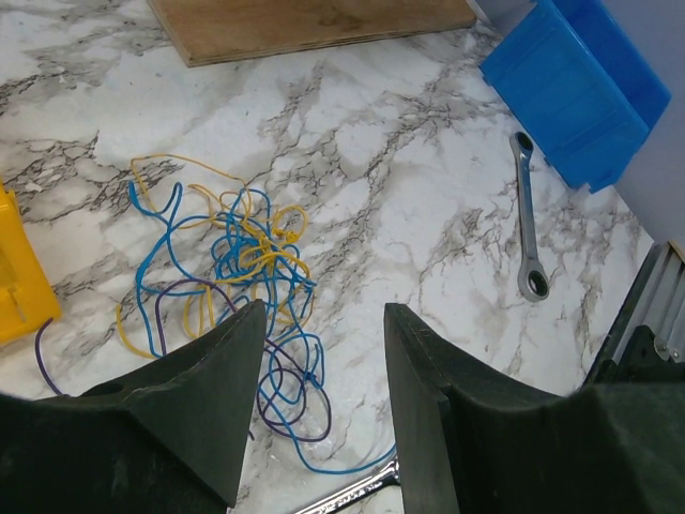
In the real scene, the surface at [151, 87] and the surface at [515, 167] are separated by 41.0 centimeters, point to point.
The camera is separated from the surface at [592, 245] by 53.8 centimeters.
Of the two, the surface at [142, 242] and the surface at [329, 282], the one nearest the camera is the surface at [142, 242].
The range from the camera to the surface at [515, 167] is 51.6 centimeters.
